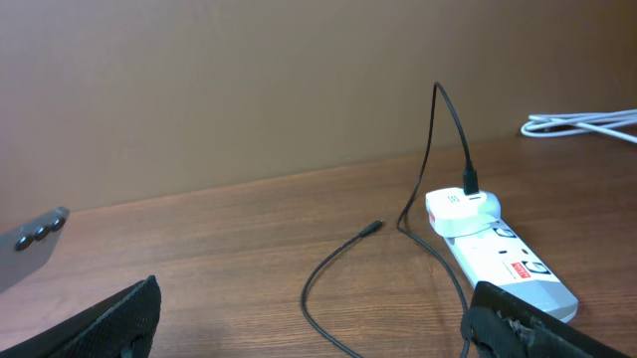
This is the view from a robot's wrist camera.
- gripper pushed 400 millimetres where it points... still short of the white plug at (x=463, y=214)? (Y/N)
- N
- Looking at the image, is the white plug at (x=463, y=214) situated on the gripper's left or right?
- Right
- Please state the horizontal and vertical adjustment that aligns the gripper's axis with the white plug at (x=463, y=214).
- Right by 150 millimetres, down by 99 millimetres
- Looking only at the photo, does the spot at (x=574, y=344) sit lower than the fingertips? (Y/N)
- Y
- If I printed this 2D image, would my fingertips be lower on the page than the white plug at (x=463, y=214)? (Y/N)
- Y
